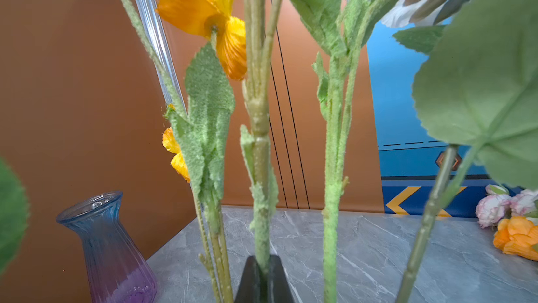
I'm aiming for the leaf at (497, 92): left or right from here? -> right
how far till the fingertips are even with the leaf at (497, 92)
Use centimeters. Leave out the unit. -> 2.1
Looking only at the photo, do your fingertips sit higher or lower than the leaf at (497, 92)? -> lower
